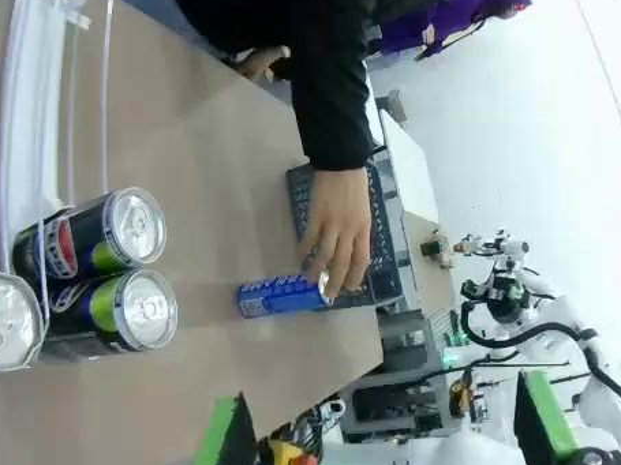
> which way does the blue can at [281, 295] need to move to get to the dispenser cans at [78, 242]? left or right?
left
> Is a gripper opening of 3 cm wide enough to fit around the blue can at [281, 295]?
nope
> In camera depth, does carrying the dispenser cans at [78, 242] to the blue can at [281, 295] take it farther from the lens or closer to the lens?
farther
